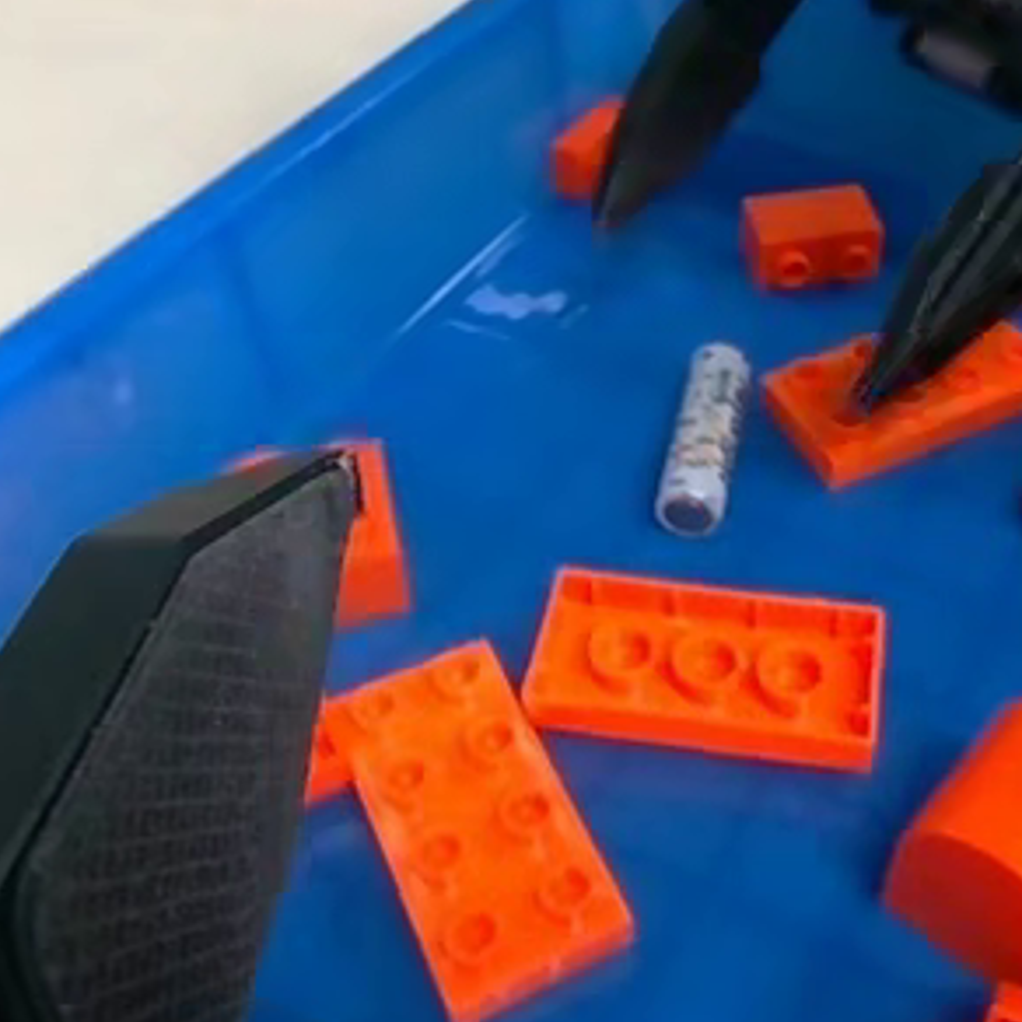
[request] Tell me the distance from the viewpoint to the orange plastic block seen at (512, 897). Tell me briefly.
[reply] It's roughly 8.3 inches from the lens.
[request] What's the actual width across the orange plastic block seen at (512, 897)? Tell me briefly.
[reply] About 1.2 inches.
